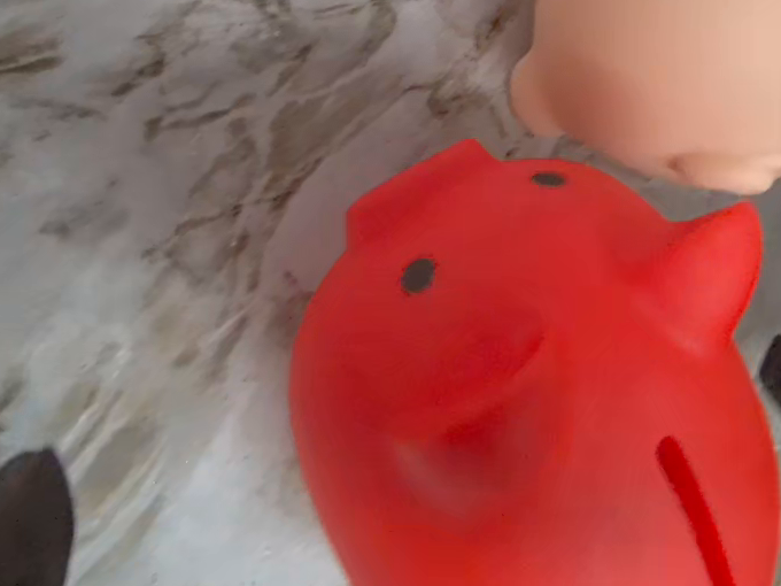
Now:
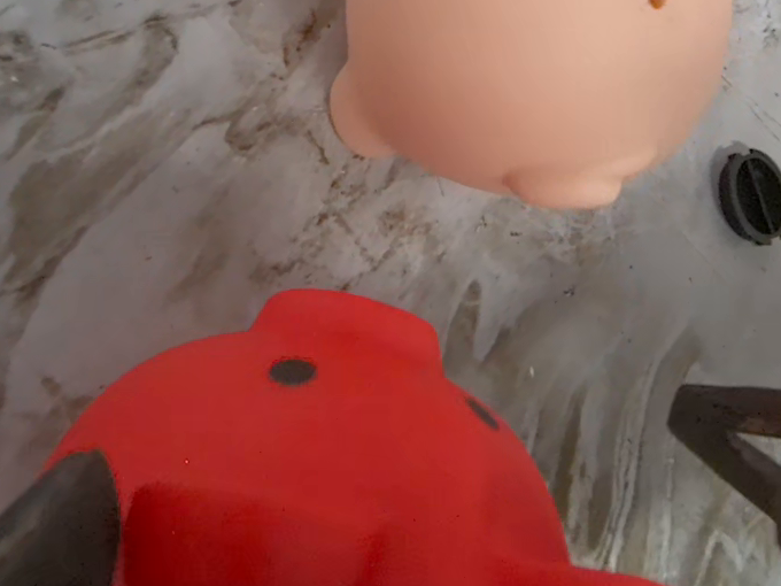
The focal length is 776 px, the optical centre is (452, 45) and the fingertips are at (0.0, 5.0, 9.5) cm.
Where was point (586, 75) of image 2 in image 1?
[756, 79]
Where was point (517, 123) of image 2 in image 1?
[690, 114]
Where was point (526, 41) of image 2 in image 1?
[709, 45]
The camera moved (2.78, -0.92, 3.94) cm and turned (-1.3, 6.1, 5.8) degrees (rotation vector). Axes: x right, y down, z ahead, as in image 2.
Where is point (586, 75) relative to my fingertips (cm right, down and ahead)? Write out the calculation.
Match in image 1: (756, 79)
Lens distortion: small
With the camera's turn undone = (756, 79) rotated by (1.3, -6.1, -5.8) degrees = (665, 35)
Parallax in x = 665 - 586 = 79 px
Pixels from centre = 665 - 452 = 213 px
Depth = (focal length * move right - pixels from centre * move ahead) / parallax = (776 * 2.78 - 213 * 3.94) / 79 = (2157.28 - 839.22) / 79 = 1318.06 / 79 = 16.7 cm
Right of the camera = (x - centre x) * depth / focal length = (586 - 452) * 16.7 / 776 = 2.9 cm
Down from the camera = (y - centre y) * depth / focal length = (75 - 45) * 16.7 / 776 = 0.6 cm
Offset = (right, down, depth) - fingertips = (2.9, 0.6, 16.7) - (0.0, 5.0, 9.5) = (2.9, -4.4, 7.2) cm
Is that point where the fingertips would close? no
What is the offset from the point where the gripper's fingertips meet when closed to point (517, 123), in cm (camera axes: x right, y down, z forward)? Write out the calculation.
Match in image 1: (690, 114)
Lens distortion: small
With the camera's turn undone = (690, 114) rotated by (1.3, -6.1, -5.8) degrees = (607, 75)
Parallax in x = 607 - 517 = 90 px
Pixels from centre = 607 - 452 = 155 px
Depth = (focal length * move right - pixels from centre * move ahead) / parallax = (776 * 2.78 - 155 * 3.94) / 90 = (2157.28 - 610.7) / 90 = 1546.58 / 90 = 17.2 cm
Right of the camera = (x - centre x) * depth / focal length = (517 - 452) * 17.2 / 776 = 1.4 cm
Down from the camera = (y - centre y) * depth / focal length = (123 - 45) * 17.2 / 776 = 1.7 cm
Offset = (right, down, depth) - fingertips = (1.4, 1.7, 17.2) - (0.0, 5.0, 9.5) = (1.4, -3.3, 7.7) cm
Is that point where the fingertips would close? no
